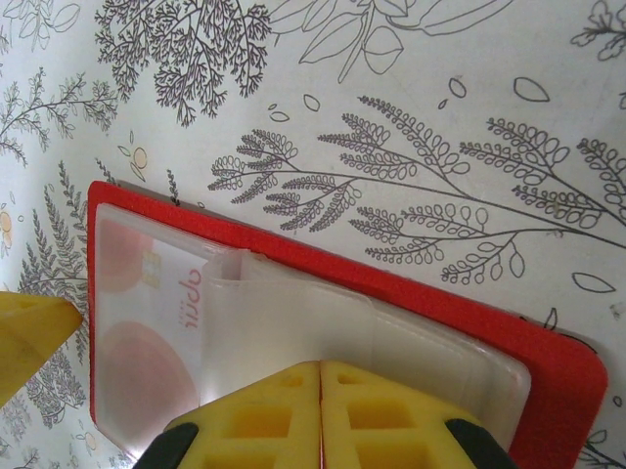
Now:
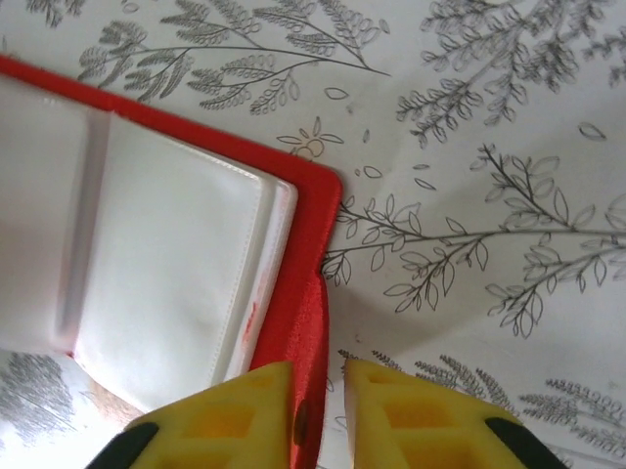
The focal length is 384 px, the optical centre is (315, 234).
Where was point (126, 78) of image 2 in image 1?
[267, 199]
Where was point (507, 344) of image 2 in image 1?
out of view
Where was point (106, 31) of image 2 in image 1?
[245, 140]
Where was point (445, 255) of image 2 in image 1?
out of view
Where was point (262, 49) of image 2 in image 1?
[470, 198]
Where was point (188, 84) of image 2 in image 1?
[350, 222]
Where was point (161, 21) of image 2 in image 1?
[320, 138]
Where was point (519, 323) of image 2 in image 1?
out of view
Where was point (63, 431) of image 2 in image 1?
out of view
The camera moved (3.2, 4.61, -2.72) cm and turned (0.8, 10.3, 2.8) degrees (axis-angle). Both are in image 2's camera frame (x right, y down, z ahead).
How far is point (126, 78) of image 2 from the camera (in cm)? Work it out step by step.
Match in image 1: (267, 199)
Lens distortion: small
Without the rotation = (267, 199) rotated by (-0.8, -10.3, -2.8) degrees = (193, 207)
Parallax in y = 207 - 78 = 129 px
Pixels from centre = 207 - 234 = -27 px
Depth = (focal length * move down - pixels from centre * move ahead) / parallax = (384 * 4.61 - (-27) * (-2.72)) / 129 = (1770.24 - 73.44) / 129 = 1696.8 / 129 = 13.2 cm
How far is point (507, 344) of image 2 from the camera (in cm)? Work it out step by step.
Match in image 1: out of view, so can't triangulate
Depth ≈ 9.7 cm
